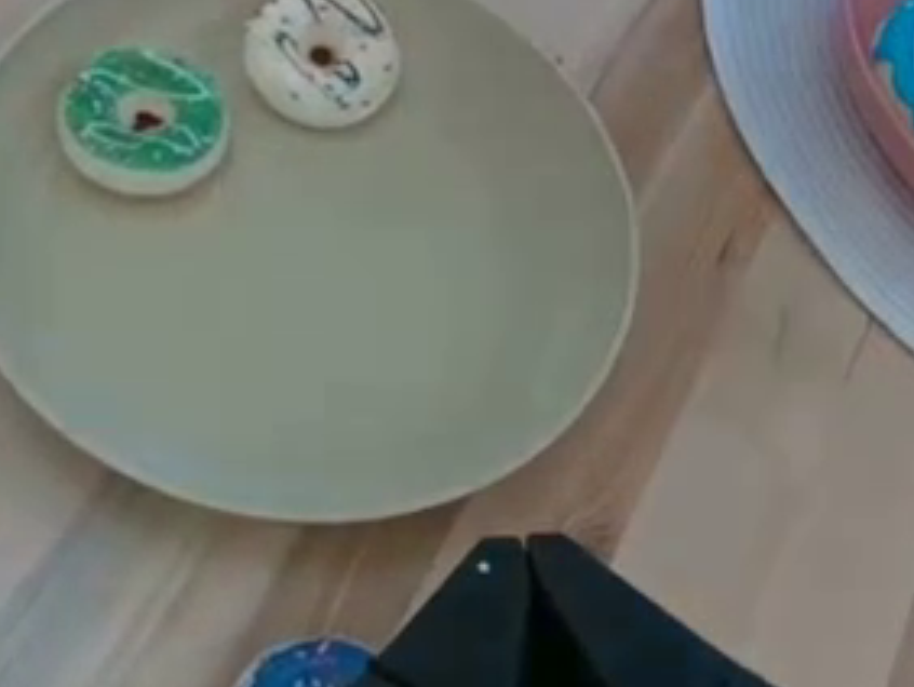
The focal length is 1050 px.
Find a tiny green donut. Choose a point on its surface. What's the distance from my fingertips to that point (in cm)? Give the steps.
Where the fingertips would meet: pixel (532, 589), depth ≈ 11.0 cm
Tiny green donut: pixel (144, 108), depth ≈ 30.8 cm
Forward = object depth − fingertip depth = 30.8 − 11.0 = 19.8 cm
Right of the fingertips ≈ -9.6 cm
Down from the fingertips ≈ -10.6 cm
Distance = √(forward² + right² + down²) = √(19.8² + (-9.6)² + (-10.6)²) = 24.4 cm
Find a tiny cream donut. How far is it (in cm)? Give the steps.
Location: (322, 50)
Edges: (269, 2), (377, 110)
Apparent span = √((377 − 269)² + (110 − 2)²) = 153 px
True span ≈ 4.8 cm
Distance = focal length × true span / apparent span = 1050 × 4.8 / 153 = 32.9 cm
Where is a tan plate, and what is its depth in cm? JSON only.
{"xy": [316, 335], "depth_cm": 30.5}
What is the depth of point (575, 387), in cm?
29.5
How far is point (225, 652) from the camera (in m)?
0.267
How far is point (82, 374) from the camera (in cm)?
28.0
